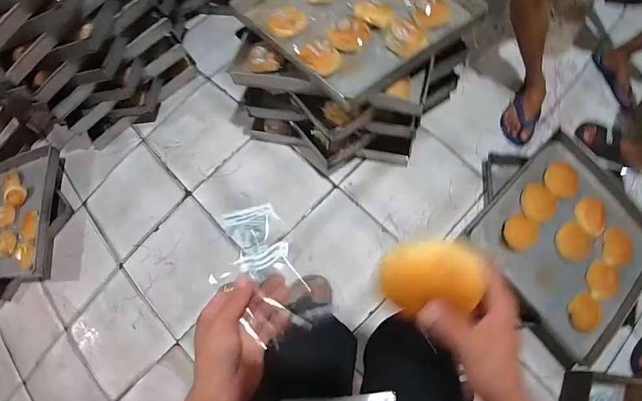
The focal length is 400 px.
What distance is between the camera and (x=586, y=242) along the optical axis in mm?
861

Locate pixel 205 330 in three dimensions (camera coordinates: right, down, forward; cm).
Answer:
(-11.6, 12.8, 37.0)

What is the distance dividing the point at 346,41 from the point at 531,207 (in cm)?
60.3

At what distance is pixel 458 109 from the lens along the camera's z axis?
1113 mm

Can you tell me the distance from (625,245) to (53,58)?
159.6 cm

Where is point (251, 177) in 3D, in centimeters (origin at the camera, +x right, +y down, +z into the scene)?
(-19.5, -6.6, 110.6)

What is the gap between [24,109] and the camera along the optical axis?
128.2 cm

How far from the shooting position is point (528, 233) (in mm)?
887

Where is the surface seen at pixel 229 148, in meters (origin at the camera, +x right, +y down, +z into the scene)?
(-0.269, -0.156, 1.149)

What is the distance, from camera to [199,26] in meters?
1.369

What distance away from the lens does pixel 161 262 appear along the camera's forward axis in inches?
41.57

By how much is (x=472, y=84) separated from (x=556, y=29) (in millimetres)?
378

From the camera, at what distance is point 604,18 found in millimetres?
1232

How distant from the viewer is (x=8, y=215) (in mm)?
1101

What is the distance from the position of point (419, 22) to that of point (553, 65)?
697mm

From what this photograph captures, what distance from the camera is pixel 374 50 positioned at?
0.857 metres
